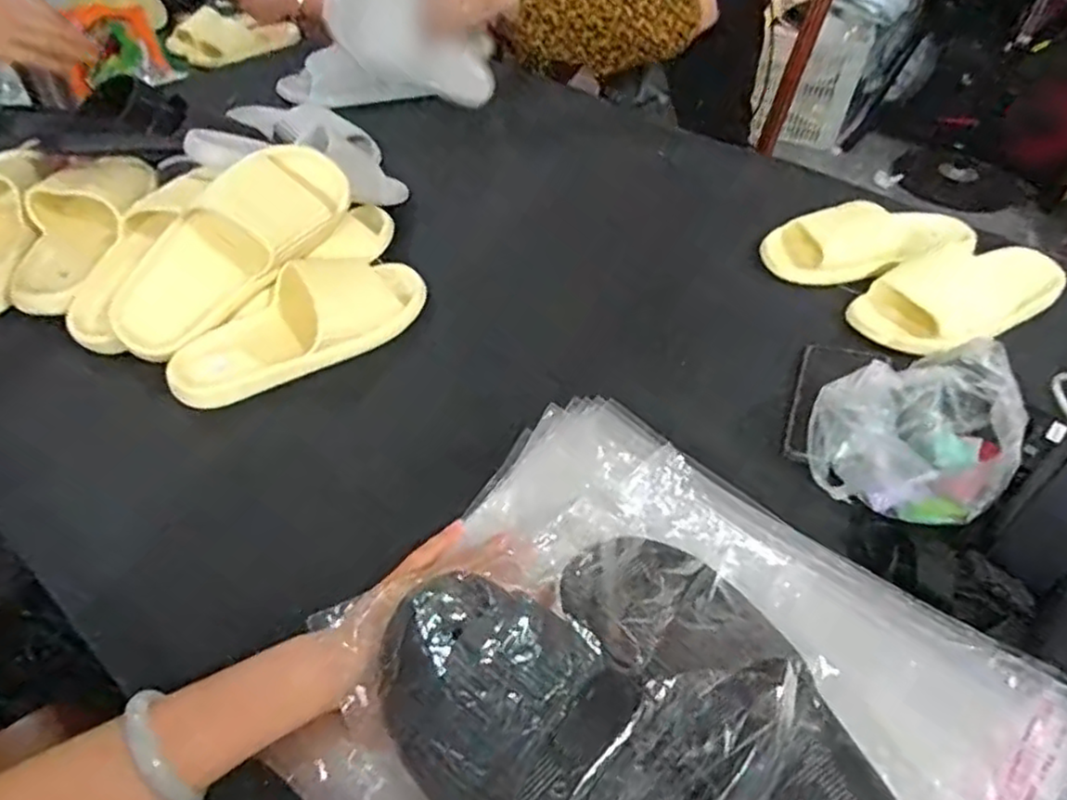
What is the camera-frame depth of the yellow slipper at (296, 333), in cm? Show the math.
Edges: (165, 374), (421, 276)
Actual size across the view ≈ 26.4 cm
Size in pixels = √((421 − 165)² + (374 − 276)²) = 274 px
Focal length ≈ 670 px
Depth = focal length × actual size ÷ size in pixels = 670 × 26.4 ÷ 274 = 64.6 cm
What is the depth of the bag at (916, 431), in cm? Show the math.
Edges: (806, 432), (1025, 431)
Actual size across the view ≈ 17.8 cm
Size in pixels = √((1025 − 806)² + (432 − 431)²) = 219 px
Depth = focal length × actual size ÷ size in pixels = 670 × 17.8 ÷ 219 = 54.5 cm
